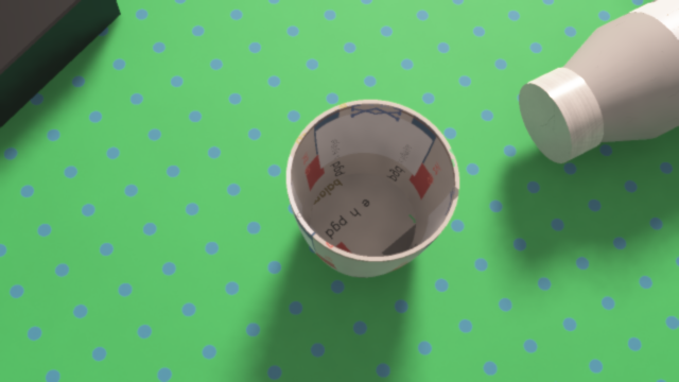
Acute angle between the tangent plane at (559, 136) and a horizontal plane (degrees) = 90
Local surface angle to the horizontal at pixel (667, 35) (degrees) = 6
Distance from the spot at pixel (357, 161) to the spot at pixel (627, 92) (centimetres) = 9.3
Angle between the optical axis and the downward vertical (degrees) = 21
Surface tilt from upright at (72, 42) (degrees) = 0
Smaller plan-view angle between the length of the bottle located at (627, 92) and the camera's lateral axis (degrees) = 28
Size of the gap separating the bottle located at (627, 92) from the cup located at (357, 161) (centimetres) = 4.2
